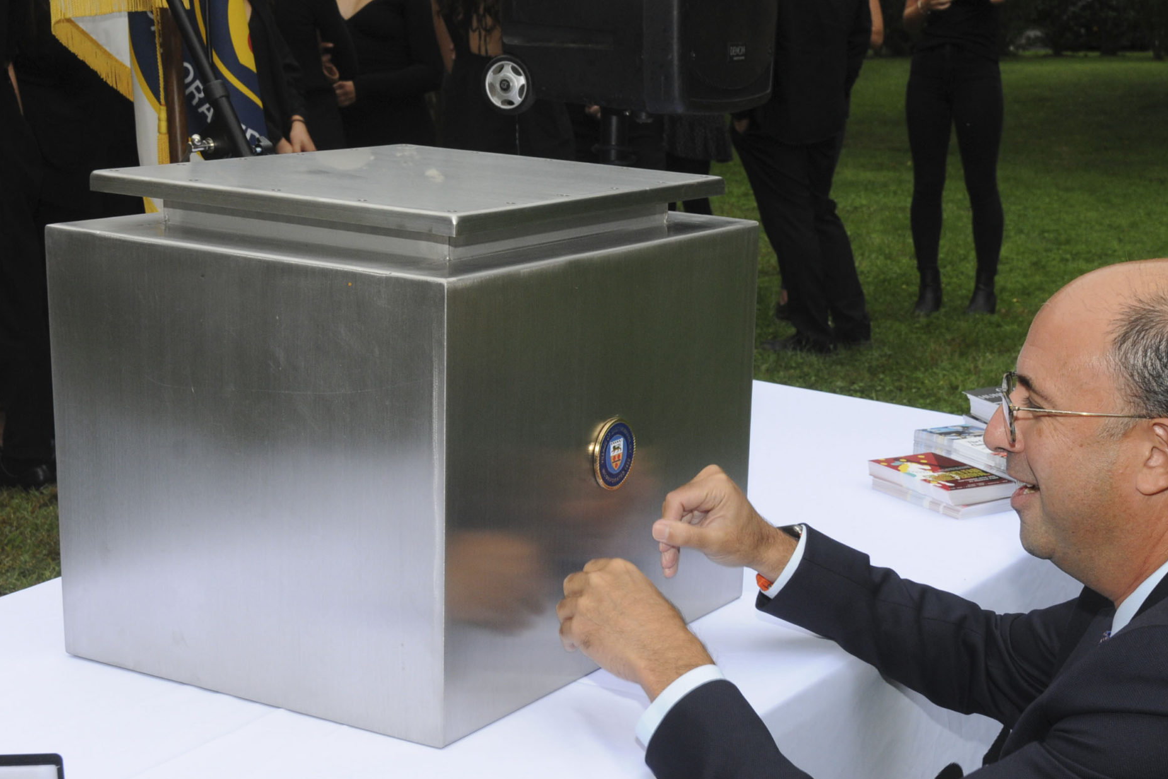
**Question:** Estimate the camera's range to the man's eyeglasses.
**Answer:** 1.58 m

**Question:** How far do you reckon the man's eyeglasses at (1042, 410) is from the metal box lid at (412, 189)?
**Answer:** 0.50 m

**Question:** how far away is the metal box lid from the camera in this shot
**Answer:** 1.56 m

